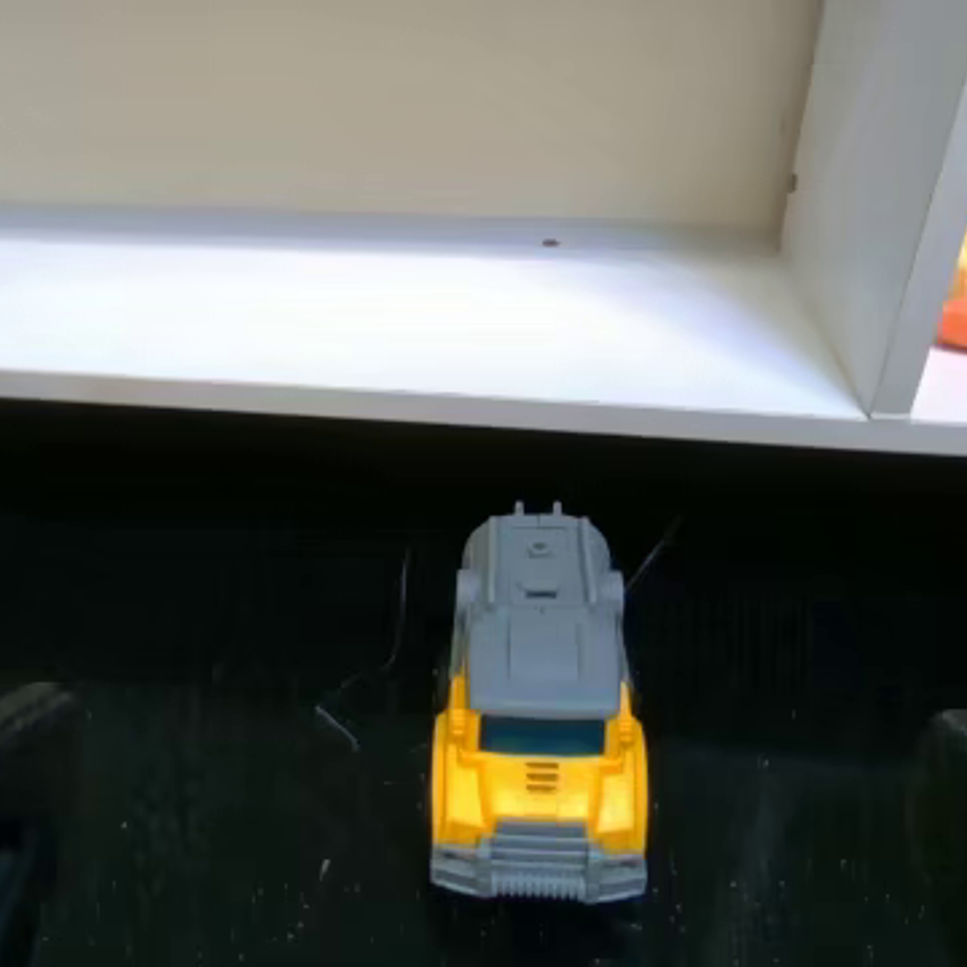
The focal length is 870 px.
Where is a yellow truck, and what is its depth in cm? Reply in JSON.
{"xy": [538, 783], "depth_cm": 21.8}
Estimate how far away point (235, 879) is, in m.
0.25
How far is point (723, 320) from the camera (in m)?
0.35
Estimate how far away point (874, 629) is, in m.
0.33
